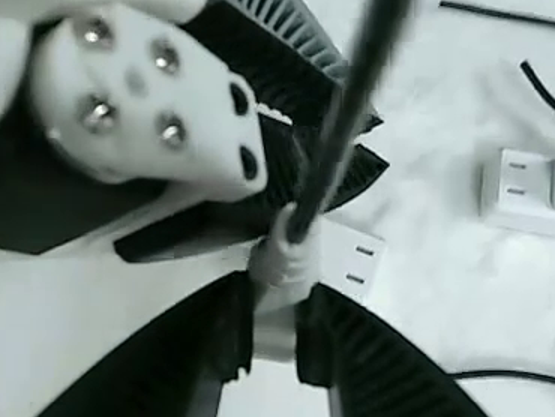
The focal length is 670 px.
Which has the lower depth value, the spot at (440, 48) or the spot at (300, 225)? spot at (300, 225)
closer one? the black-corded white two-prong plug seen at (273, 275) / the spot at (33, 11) spot at (33, 11)
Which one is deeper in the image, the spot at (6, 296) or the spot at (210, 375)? spot at (6, 296)
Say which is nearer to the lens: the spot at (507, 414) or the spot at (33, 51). spot at (33, 51)
